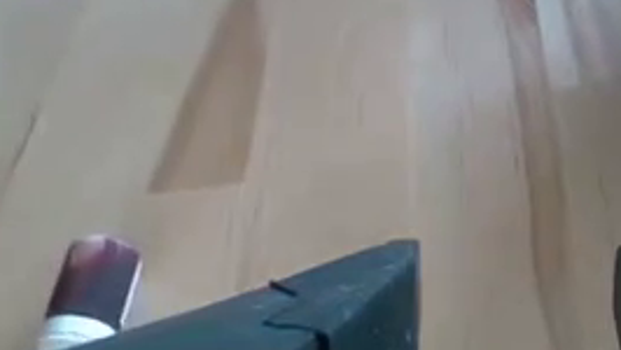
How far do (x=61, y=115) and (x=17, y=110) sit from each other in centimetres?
2.0

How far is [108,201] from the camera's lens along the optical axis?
0.825 feet

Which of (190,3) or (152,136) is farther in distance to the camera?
(190,3)

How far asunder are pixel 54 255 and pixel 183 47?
88mm

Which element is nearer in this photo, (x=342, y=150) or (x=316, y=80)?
(x=342, y=150)

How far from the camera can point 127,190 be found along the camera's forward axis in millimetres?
252

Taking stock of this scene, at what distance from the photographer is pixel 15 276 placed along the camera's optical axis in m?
0.244

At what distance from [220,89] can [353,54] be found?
0.047 meters

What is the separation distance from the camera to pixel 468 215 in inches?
8.04

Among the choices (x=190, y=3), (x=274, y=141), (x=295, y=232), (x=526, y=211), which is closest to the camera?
(x=526, y=211)

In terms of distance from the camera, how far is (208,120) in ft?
0.854

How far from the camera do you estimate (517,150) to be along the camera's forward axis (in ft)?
0.695

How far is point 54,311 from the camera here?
0.687ft

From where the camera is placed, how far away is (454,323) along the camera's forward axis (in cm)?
18.7

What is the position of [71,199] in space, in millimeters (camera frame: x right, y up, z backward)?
(-73, -7, -257)

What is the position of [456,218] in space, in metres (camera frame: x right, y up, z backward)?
(0.040, -0.012, -0.205)

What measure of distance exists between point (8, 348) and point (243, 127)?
0.091 meters

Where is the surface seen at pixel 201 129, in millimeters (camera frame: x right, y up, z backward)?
(-34, 15, -259)

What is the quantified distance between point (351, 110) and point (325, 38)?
0.038 metres

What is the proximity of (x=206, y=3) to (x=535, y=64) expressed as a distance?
13.4cm

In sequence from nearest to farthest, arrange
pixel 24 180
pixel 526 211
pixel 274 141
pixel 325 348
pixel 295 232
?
pixel 325 348
pixel 526 211
pixel 295 232
pixel 274 141
pixel 24 180

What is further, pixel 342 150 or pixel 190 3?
pixel 190 3

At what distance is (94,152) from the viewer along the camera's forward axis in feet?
0.878
